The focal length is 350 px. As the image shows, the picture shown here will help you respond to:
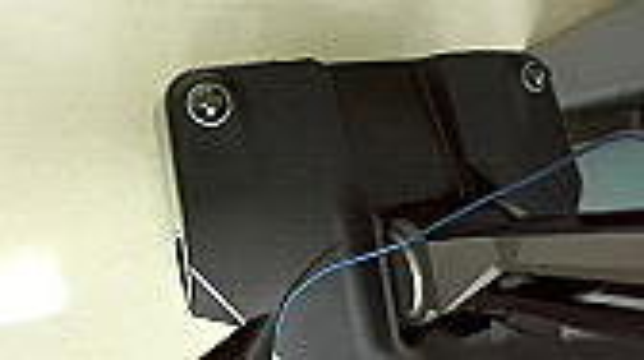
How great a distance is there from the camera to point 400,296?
40.2cm

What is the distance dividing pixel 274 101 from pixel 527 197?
42.2 centimetres

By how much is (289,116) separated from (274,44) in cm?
36.8

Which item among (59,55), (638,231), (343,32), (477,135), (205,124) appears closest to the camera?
(638,231)

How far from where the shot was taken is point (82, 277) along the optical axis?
622 millimetres

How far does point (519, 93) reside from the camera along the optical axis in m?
0.584

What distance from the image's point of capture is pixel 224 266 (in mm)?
410

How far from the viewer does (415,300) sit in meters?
0.384

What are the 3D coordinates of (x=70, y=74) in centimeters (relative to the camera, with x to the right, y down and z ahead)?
(-46.3, -19.6, 64.1)

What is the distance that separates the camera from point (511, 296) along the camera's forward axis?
32.0cm

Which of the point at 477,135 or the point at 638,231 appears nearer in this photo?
the point at 638,231

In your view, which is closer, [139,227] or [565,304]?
[565,304]

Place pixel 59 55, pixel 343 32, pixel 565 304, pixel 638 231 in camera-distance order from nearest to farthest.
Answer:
pixel 638 231 → pixel 565 304 → pixel 59 55 → pixel 343 32

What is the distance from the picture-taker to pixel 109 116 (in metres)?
0.653

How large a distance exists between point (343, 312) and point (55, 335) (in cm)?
53.5

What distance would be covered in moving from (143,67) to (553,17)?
1.126 metres

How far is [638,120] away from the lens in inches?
39.78

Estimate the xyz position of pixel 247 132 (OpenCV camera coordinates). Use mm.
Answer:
(-95, -62, 443)

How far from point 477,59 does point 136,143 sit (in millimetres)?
630

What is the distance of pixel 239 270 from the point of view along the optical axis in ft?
1.353

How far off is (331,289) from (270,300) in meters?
0.074

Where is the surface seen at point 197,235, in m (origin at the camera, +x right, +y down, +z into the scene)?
(-0.147, 0.065, 0.410)
